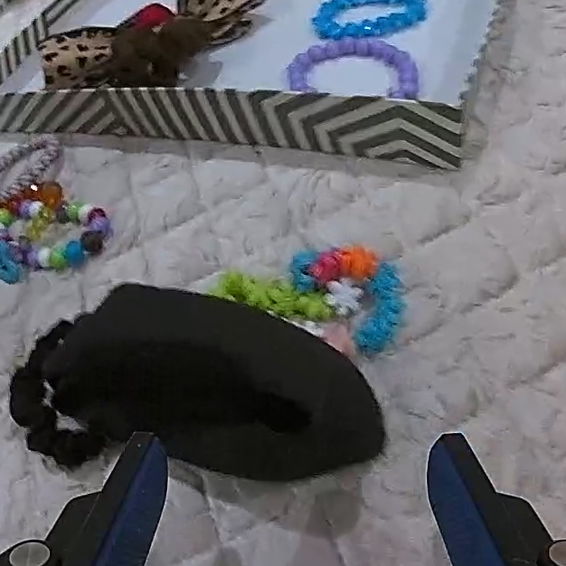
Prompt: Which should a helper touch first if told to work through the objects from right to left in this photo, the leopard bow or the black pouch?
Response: the black pouch

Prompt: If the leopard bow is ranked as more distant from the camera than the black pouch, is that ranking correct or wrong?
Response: correct

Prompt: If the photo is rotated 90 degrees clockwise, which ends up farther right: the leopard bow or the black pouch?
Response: the leopard bow

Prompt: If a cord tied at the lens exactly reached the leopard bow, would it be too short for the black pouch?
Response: no

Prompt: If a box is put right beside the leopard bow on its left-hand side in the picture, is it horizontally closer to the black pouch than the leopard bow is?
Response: no

